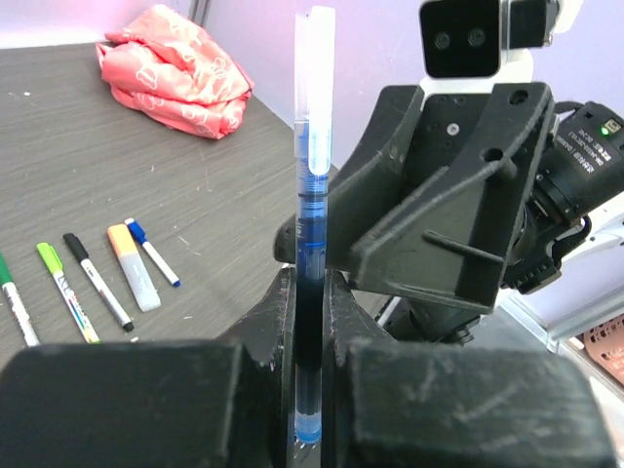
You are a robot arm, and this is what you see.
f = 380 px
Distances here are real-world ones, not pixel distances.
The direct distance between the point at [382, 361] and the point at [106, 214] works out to 53.0 centimetres.
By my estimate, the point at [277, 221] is 61.7 centimetres from the camera.
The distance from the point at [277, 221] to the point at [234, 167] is 12.6 centimetres.
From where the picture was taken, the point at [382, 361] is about 3.4 centimetres away.
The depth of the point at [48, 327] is 38.1 centimetres.
